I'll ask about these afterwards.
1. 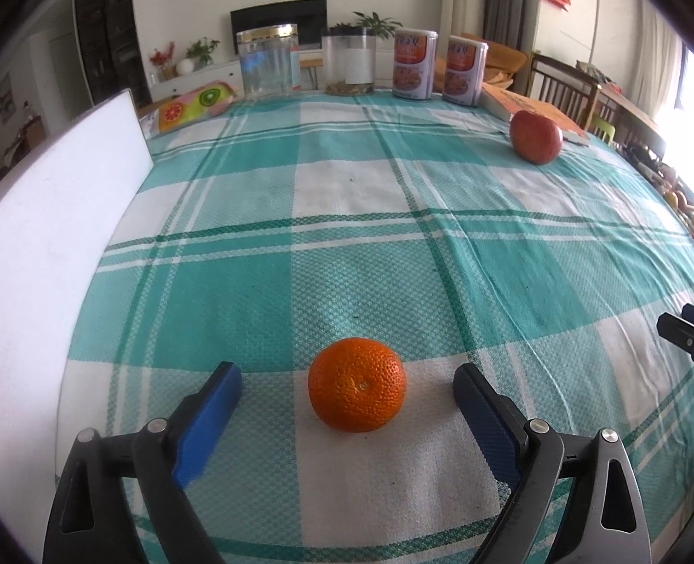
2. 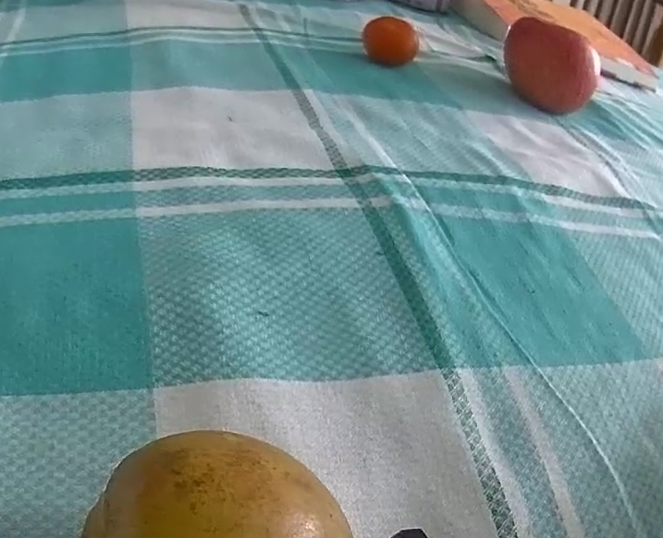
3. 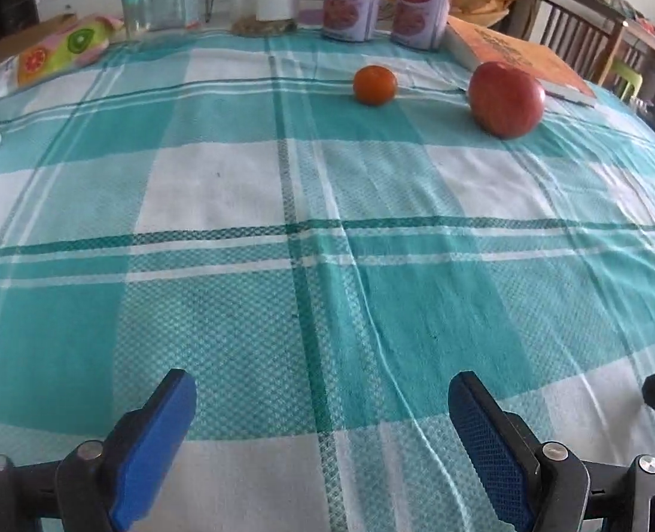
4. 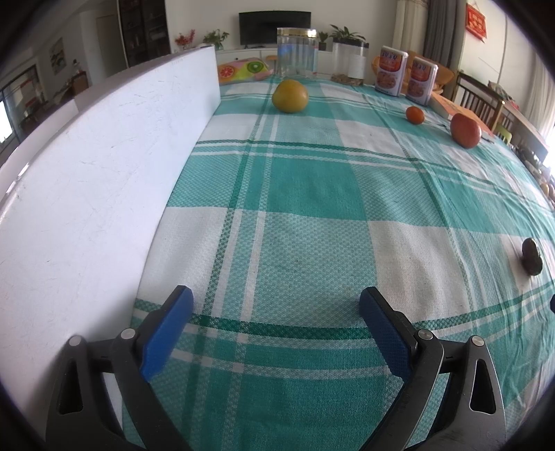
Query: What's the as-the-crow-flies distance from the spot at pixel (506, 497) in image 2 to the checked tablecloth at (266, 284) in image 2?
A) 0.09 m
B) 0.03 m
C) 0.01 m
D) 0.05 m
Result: A
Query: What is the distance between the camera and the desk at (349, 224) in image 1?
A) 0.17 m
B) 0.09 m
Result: A
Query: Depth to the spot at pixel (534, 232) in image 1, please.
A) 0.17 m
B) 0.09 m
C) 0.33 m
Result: A
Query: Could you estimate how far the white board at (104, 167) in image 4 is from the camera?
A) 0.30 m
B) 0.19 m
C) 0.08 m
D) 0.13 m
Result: C
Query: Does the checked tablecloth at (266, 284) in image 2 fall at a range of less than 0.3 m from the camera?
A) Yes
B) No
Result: A
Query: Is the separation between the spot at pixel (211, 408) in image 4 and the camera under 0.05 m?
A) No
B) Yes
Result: A
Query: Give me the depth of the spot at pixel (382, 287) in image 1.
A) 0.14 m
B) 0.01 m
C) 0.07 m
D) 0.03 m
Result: A
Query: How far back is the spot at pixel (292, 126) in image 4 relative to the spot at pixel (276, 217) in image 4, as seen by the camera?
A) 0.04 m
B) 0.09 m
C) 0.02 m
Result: B
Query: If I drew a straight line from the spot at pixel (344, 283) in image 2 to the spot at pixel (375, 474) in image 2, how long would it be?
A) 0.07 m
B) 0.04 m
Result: A
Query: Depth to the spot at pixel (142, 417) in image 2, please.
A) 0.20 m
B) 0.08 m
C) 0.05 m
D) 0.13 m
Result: D
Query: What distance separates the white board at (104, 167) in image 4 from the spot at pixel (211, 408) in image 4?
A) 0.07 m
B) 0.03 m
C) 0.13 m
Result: C
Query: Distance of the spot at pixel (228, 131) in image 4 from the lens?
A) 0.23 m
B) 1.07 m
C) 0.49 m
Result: A
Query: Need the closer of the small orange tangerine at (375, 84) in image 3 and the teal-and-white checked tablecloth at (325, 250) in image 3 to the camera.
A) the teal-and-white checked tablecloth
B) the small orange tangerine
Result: A
